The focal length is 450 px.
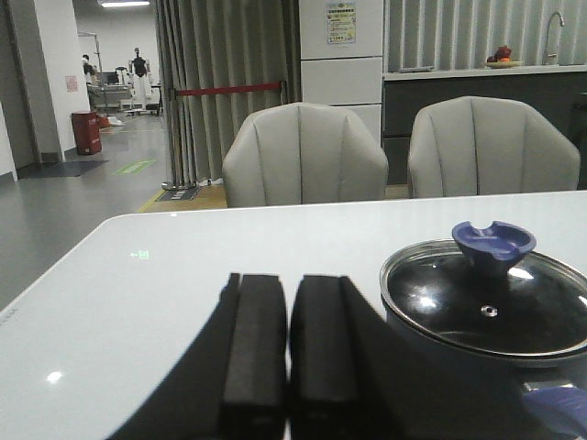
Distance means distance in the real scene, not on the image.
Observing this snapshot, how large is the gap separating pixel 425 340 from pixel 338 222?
0.50 meters

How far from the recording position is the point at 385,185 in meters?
1.30

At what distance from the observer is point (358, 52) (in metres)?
3.12

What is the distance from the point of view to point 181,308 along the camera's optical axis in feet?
1.80

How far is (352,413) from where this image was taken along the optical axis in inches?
3.19

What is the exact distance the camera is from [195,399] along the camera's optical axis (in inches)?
2.93

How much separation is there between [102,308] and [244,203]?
0.77 metres

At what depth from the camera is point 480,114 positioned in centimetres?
138.2

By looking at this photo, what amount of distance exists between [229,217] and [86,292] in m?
0.32

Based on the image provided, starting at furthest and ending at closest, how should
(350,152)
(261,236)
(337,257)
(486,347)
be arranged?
1. (350,152)
2. (261,236)
3. (337,257)
4. (486,347)

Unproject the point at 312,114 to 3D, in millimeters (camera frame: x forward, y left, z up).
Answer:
(1409, -57, 268)

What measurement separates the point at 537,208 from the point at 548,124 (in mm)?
588

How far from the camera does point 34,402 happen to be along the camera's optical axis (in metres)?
0.40

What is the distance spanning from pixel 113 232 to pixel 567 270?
2.316 ft

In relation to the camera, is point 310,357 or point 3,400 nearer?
point 310,357

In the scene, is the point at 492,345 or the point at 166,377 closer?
the point at 166,377

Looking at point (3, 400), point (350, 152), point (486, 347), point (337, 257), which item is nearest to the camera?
point (486, 347)

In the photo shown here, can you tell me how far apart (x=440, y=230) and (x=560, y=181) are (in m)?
0.73

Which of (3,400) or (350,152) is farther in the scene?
(350,152)

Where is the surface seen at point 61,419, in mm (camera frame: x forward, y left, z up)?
(380, 195, -184)

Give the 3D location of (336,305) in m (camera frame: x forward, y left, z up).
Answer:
(0.101, -0.009, -0.024)

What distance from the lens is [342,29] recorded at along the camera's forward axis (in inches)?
121.68

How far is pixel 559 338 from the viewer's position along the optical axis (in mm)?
304
